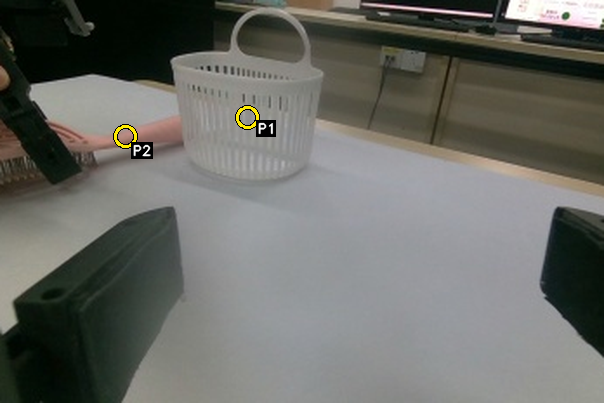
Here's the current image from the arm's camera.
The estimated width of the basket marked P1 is 5 in.
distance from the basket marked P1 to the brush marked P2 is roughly 5 in
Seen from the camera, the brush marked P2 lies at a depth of 14 in.
